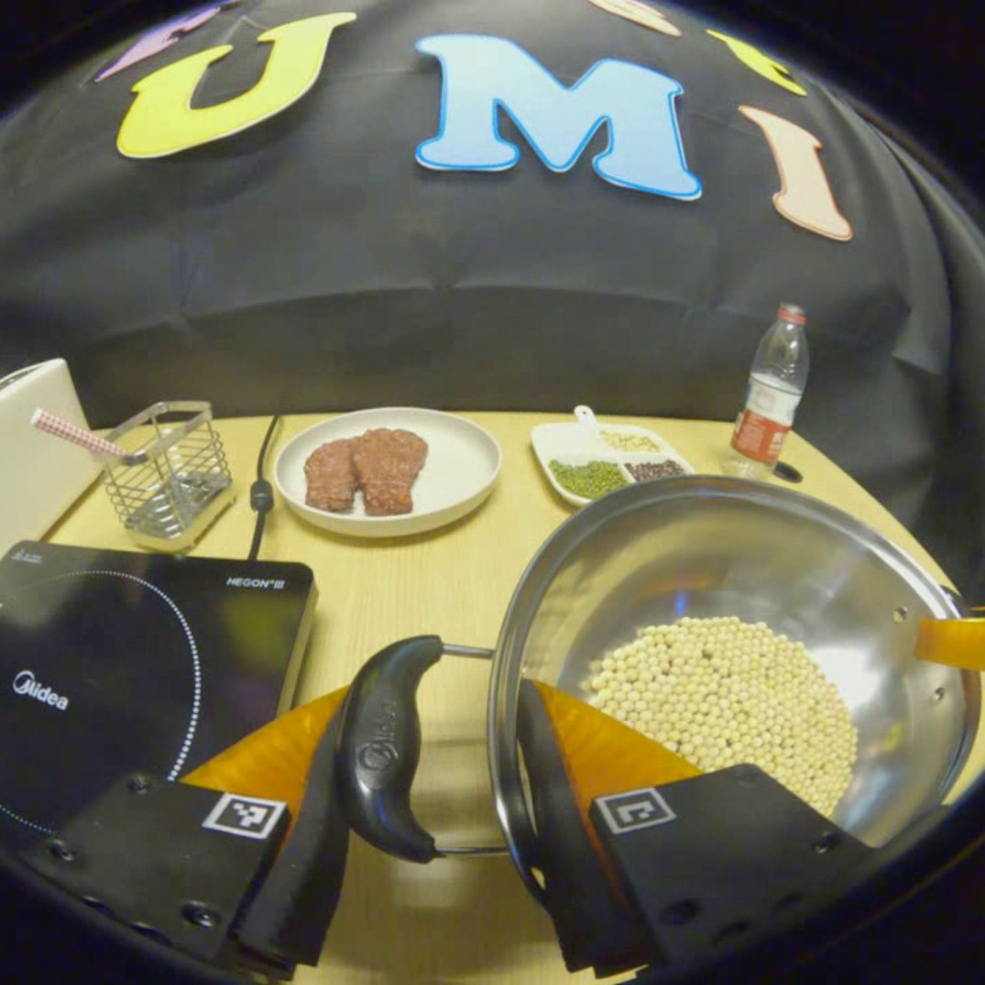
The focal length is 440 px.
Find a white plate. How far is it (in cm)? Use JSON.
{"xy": [460, 474], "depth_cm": 42.9}
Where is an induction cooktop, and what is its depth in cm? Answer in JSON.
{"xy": [119, 654], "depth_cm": 17.6}
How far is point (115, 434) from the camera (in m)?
0.30
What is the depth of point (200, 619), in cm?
20.4
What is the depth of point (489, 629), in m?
0.27
